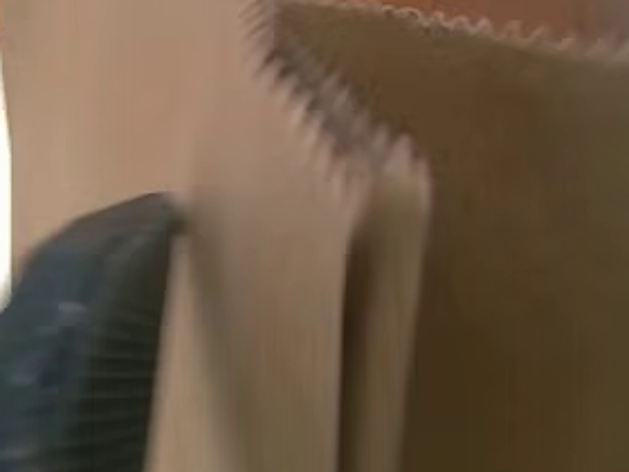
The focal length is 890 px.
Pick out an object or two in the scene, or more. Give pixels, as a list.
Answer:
- bag (526, 284)

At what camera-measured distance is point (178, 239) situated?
0.306ft

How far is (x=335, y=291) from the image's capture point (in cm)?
6.6

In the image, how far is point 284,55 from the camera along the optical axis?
7.4 centimetres

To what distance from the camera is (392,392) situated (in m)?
0.068

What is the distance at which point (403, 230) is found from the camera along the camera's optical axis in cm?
6.3

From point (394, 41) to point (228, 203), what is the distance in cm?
2.6

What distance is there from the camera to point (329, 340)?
68 mm

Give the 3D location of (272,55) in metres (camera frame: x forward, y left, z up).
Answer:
(0.075, 0.004, 0.015)

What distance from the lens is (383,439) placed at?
0.070 meters

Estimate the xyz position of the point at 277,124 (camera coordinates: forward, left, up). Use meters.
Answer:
(0.074, 0.003, 0.009)

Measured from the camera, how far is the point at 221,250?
91mm
